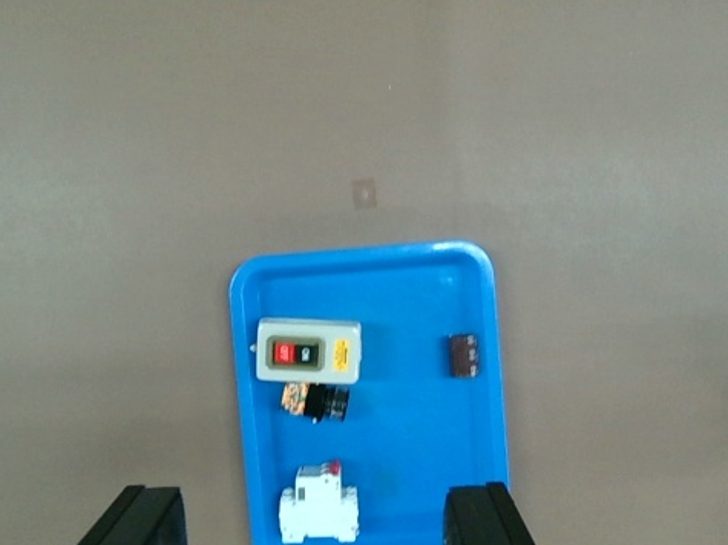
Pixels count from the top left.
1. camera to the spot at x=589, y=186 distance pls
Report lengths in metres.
Maybe 0.622 meters.
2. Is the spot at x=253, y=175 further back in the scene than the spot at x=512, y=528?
Yes.
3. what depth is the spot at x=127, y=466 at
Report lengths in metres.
Close to 0.609 meters.
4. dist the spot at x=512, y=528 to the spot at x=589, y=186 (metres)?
Roughly 0.526 meters in a straight line.
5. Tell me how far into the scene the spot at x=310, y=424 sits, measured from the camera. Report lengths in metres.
That's 0.613 meters.
